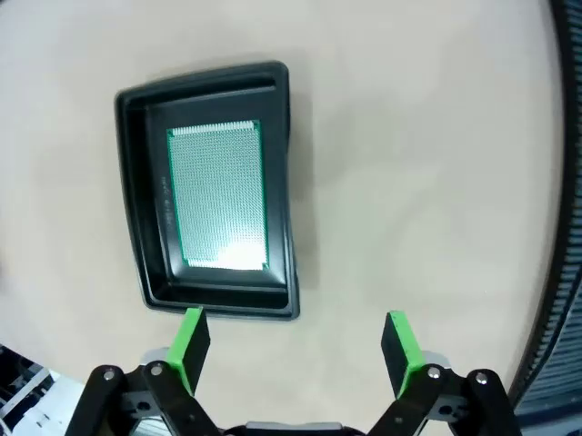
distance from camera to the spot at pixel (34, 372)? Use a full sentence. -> In this image, the depth of the spot at pixel (34, 372) is roughly 174.1 cm.
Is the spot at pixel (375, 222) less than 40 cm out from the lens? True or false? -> True.
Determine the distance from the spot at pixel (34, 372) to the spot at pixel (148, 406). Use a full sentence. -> distance from the spot at pixel (34, 372) to the spot at pixel (148, 406) is roughly 274.0 cm
